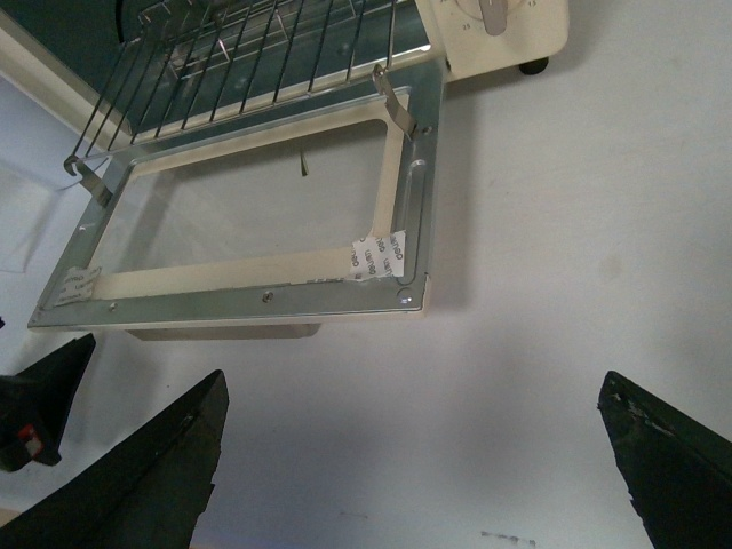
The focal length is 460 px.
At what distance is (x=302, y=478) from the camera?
226mm

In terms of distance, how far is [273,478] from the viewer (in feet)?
0.763

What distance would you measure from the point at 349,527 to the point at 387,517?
0.019 meters

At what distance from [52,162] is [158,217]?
17.1 cm

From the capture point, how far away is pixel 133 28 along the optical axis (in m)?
0.370

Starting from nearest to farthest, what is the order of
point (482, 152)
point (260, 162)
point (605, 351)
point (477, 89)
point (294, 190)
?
point (605, 351) < point (482, 152) < point (477, 89) < point (294, 190) < point (260, 162)

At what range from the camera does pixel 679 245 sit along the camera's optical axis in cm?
20.4

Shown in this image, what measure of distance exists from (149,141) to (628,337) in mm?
352

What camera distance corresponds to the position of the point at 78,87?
0.330 meters

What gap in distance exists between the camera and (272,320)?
8.95 inches

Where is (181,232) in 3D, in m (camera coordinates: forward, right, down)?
(0.360, -0.147, -0.037)

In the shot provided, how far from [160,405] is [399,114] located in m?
0.228

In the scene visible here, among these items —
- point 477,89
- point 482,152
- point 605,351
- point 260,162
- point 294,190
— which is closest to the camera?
point 605,351

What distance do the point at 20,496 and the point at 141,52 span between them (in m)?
0.341

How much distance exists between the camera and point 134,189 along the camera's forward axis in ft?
1.327

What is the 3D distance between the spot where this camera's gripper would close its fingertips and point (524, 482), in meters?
0.120

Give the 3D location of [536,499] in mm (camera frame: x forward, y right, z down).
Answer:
(182, 69, 88)

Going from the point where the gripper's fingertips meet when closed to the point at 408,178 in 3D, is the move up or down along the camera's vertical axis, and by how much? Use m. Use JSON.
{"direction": "up", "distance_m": 0.074}

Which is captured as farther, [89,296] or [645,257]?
[89,296]

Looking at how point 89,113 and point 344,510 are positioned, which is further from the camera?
point 89,113

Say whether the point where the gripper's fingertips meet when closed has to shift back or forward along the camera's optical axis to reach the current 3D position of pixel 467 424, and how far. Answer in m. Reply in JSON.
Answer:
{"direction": "forward", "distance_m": 0.106}

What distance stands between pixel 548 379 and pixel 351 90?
0.200 meters

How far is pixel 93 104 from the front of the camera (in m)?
0.339

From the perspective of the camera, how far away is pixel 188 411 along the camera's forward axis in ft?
0.270

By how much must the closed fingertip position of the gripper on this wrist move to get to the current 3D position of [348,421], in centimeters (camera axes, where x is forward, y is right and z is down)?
(13.0, -1.7, 4.9)

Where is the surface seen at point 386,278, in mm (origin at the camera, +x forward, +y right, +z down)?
(208, 9, -1)

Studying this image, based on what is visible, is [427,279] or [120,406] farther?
[120,406]
